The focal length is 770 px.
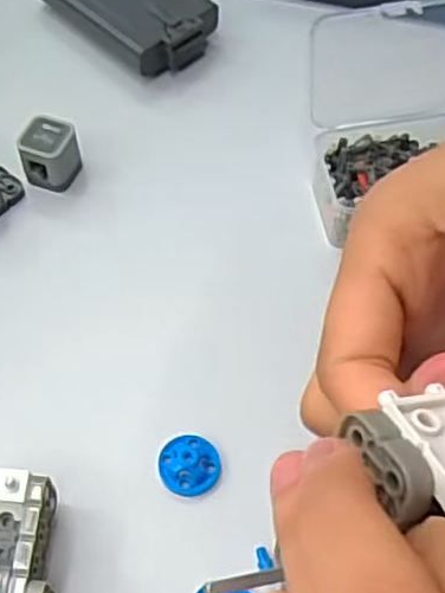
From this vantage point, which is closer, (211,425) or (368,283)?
(368,283)

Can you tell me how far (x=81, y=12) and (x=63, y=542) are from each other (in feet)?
0.951

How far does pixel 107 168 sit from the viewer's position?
404mm

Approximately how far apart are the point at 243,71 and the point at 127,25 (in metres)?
0.068

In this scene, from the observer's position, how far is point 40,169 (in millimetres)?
384

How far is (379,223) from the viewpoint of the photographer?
19.5 cm

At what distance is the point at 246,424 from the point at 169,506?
4.9 cm

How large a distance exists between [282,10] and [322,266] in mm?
178

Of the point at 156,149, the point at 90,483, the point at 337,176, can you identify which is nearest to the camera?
the point at 90,483

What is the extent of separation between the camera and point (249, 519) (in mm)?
296

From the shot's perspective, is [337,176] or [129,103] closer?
[337,176]

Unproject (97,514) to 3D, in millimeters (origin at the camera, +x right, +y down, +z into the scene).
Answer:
(-50, 87, 299)

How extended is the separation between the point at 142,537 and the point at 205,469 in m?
0.037

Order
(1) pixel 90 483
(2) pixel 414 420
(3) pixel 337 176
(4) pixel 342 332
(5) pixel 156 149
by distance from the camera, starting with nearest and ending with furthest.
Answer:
(2) pixel 414 420, (4) pixel 342 332, (1) pixel 90 483, (3) pixel 337 176, (5) pixel 156 149

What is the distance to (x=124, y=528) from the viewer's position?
0.295 metres

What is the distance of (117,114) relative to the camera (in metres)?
0.420

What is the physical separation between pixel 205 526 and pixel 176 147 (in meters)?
0.203

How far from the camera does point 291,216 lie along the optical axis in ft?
1.287

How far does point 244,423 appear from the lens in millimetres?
325

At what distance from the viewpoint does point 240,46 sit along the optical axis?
0.449 meters

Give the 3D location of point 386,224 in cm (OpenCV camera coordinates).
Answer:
(3.9, -1.7, 19.4)

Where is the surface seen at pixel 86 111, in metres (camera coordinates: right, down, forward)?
(-0.074, -0.099, 0.423)
